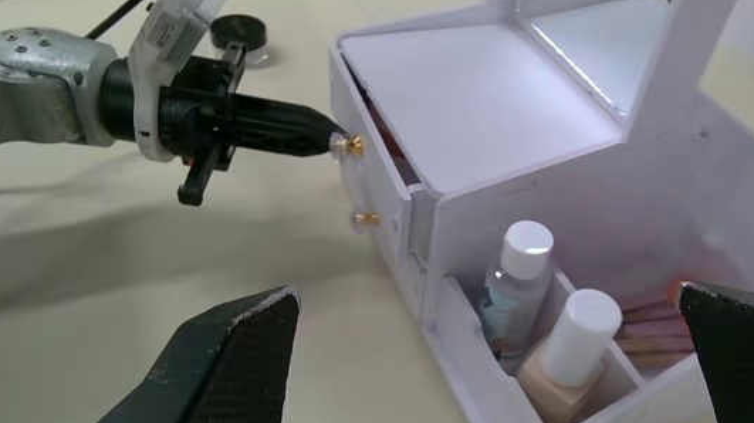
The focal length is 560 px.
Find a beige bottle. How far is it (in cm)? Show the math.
Position in the image: (558, 376)
Endpoints: (539, 345), (598, 374)
Size in pixels = √((598 − 539)² + (374 − 345)²) = 66 px
Actual size ≈ 3.0 cm
Depth = focal length × actual size / size in pixels = 560 × 3.0 / 66 = 25.5 cm
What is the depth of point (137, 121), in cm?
30.8
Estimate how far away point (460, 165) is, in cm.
28.1
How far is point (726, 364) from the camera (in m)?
0.089
